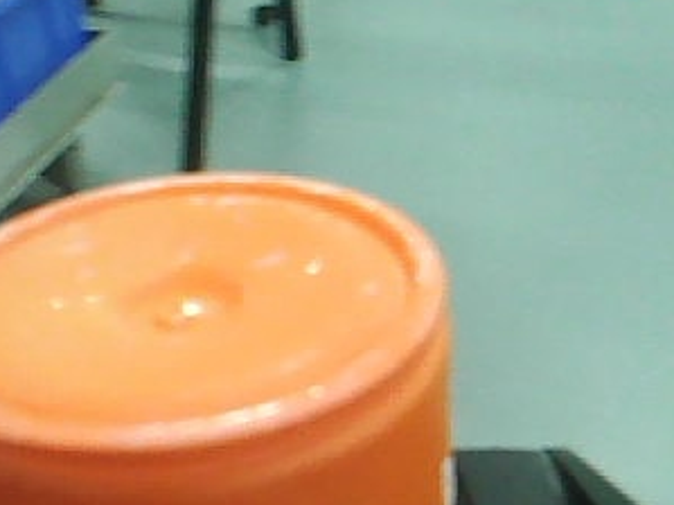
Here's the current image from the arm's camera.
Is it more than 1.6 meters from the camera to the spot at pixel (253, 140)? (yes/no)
yes

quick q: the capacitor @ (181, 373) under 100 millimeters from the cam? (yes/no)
yes

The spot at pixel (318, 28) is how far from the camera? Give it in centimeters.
268.9 centimeters

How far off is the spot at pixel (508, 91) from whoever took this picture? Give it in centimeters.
240.8 centimeters

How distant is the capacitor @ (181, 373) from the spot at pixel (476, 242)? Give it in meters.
1.914 meters

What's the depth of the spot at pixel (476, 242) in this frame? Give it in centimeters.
198.1 centimeters

